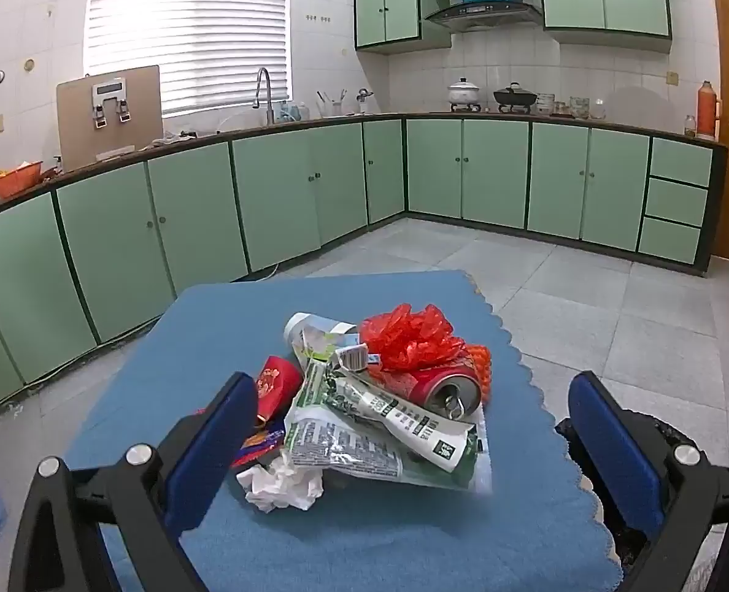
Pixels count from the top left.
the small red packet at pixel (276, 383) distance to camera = 38.2cm
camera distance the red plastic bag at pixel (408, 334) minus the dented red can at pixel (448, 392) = 5.0cm
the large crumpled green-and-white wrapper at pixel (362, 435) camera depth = 28.7cm
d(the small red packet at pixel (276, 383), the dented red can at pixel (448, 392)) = 18.4cm
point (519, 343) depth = 128.4cm
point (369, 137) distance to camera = 228.1cm
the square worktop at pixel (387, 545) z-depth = 24.8cm
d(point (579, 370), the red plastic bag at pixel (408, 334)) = 103.6cm
